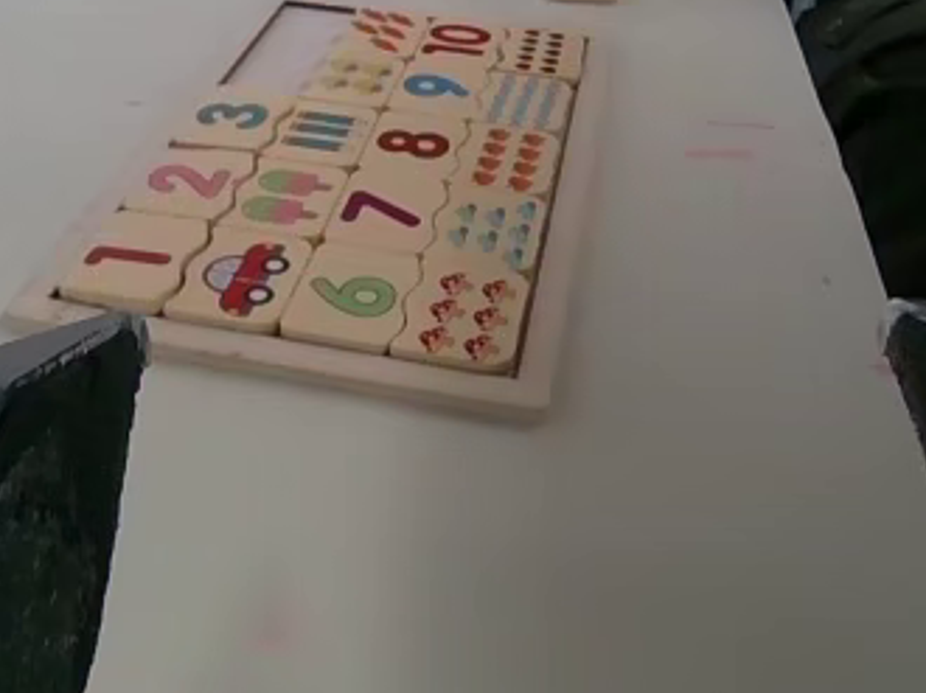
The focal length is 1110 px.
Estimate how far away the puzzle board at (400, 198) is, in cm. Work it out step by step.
Physical span ≈ 12.9 cm
Endpoints: (139, 152), (581, 231)
Apparent span = √((581 - 139)² + (231 - 152)²) = 449 px
Depth = focal length × physical span / apparent span = 1110 × 12.9 / 449 = 31.9 cm
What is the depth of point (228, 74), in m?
0.371
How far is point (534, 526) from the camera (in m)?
0.220
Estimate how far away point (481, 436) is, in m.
0.240
